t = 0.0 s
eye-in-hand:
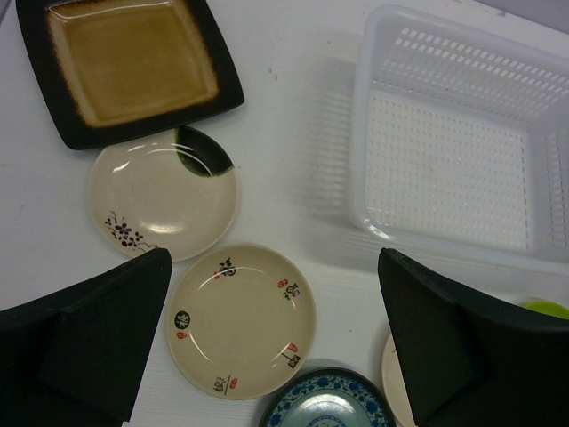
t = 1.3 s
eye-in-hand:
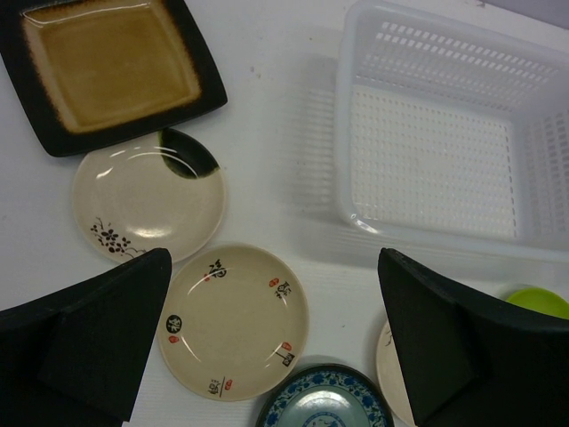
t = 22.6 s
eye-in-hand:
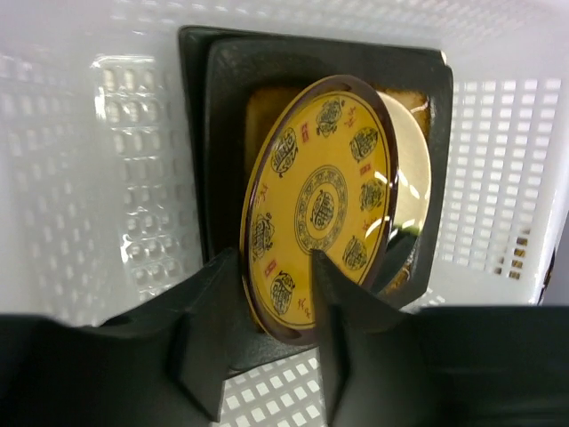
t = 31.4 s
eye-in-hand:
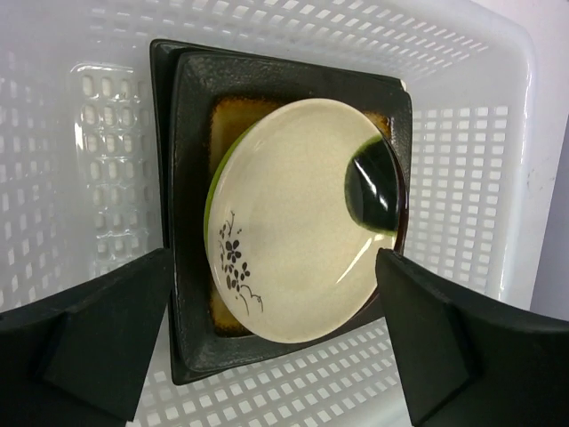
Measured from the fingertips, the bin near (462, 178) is 8.8 in away.
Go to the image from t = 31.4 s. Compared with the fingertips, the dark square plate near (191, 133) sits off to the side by 1.7 in left.
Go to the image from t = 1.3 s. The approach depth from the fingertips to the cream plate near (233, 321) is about 2.4 in.
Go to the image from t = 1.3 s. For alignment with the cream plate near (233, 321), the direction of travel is left.
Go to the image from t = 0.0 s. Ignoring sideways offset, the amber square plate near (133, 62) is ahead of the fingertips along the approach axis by 11.7 in.
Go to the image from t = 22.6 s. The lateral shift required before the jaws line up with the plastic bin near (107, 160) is 3.3 in left.
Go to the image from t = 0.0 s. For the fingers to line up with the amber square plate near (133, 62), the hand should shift 6.5 in left.
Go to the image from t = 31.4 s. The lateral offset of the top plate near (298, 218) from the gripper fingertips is 0.5 in right.
